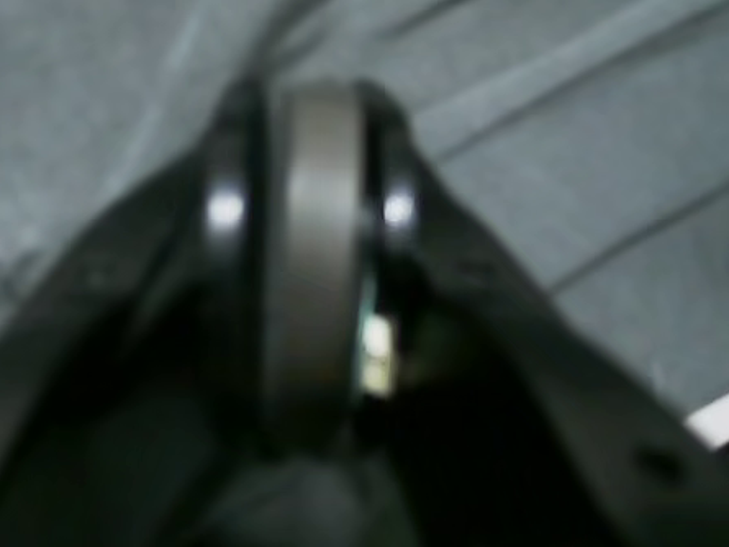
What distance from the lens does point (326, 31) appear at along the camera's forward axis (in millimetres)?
126

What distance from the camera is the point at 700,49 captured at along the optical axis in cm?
14.4

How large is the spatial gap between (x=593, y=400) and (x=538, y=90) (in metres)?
0.076

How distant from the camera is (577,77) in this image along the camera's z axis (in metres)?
0.140

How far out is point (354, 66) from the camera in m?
0.128

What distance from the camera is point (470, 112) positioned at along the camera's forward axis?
0.448ft

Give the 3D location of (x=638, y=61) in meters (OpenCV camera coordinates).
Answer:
(0.043, -0.034, 0.141)

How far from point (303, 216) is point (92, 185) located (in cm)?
4.1

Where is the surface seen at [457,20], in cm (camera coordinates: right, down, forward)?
(1.4, -3.8, 13.1)

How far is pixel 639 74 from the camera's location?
14.2 centimetres

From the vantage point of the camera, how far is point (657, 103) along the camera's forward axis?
0.475ft

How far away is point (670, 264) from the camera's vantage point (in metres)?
0.161

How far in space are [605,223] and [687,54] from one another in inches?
1.17

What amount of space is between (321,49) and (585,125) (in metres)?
0.045

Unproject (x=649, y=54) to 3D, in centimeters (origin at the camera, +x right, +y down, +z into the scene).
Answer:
(4.5, -3.5, 14.1)

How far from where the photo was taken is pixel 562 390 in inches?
2.89
